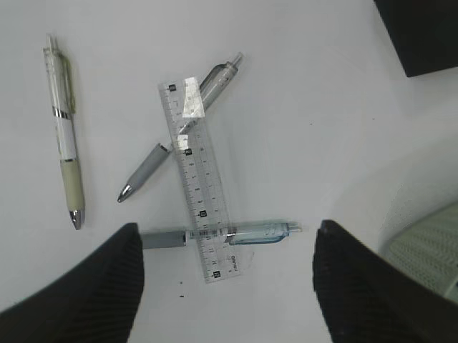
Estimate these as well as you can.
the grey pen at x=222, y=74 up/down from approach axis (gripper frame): 2.0 cm up
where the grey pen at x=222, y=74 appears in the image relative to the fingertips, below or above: above
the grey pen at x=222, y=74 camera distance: 27.0 cm
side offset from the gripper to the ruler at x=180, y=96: 3.3 cm left
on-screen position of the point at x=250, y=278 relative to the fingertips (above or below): below
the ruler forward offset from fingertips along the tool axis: 17.3 cm
